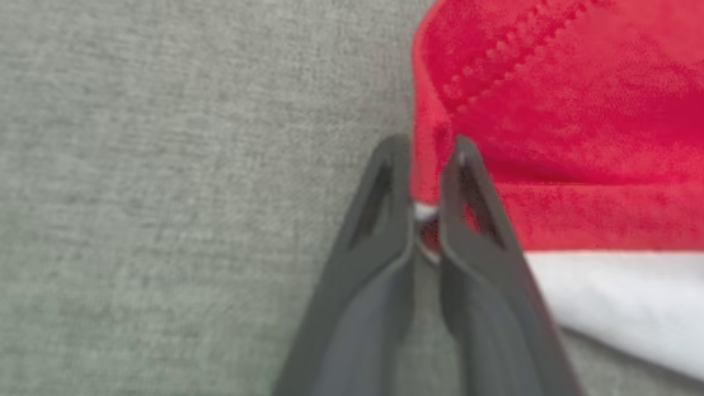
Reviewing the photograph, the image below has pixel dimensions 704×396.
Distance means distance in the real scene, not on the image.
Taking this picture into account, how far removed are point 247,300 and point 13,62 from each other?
5.8cm

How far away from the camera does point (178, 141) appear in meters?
0.107

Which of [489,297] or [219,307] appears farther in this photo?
[219,307]

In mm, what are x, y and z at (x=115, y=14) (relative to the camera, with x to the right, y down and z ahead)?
(-43, -34, 118)

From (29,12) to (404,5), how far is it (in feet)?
0.231

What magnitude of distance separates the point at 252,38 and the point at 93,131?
0.108 ft

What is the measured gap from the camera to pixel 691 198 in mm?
97

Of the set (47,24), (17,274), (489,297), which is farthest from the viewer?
(47,24)

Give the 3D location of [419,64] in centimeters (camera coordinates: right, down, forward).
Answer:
(1.2, -2.3, 10.4)

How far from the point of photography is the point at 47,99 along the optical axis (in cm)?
10.7

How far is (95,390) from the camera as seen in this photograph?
8.8 cm

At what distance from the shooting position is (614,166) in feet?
0.337

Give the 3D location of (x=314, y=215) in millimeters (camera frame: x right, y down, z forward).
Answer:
(-6, 3, 103)

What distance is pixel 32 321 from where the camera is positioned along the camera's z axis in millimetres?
91

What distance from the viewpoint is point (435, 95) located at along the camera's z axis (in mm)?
103

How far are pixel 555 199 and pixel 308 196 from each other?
0.041 meters

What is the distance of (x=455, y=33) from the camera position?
0.102 meters

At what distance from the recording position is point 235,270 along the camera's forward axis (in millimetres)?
97

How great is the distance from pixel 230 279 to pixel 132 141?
2.9cm

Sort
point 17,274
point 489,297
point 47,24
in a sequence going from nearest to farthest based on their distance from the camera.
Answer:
1. point 489,297
2. point 17,274
3. point 47,24

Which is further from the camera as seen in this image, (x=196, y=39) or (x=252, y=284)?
(x=196, y=39)

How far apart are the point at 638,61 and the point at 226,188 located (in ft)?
0.231

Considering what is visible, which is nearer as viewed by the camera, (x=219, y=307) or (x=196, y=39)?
(x=219, y=307)
